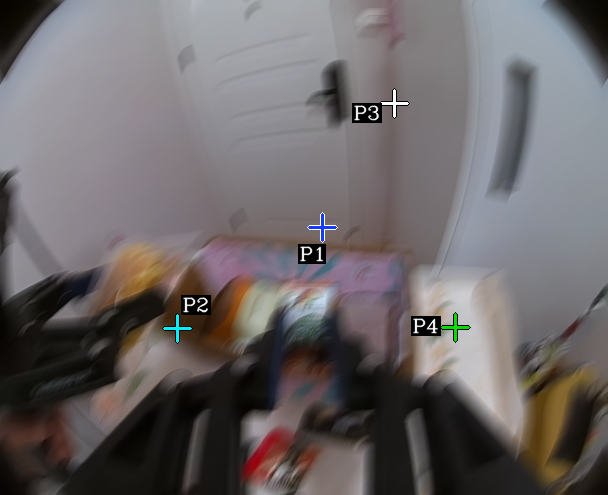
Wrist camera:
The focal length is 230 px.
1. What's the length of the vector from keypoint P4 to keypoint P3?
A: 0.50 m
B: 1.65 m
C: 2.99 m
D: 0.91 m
D: 0.91 m
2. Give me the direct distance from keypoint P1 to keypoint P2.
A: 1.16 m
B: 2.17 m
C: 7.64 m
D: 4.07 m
A: 1.16 m
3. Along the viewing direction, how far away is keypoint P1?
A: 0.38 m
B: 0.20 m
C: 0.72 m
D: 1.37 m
D: 1.37 m
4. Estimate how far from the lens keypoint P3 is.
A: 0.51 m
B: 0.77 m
B: 0.77 m
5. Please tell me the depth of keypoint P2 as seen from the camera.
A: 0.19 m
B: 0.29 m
B: 0.29 m
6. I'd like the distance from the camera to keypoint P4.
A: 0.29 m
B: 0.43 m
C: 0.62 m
A: 0.29 m
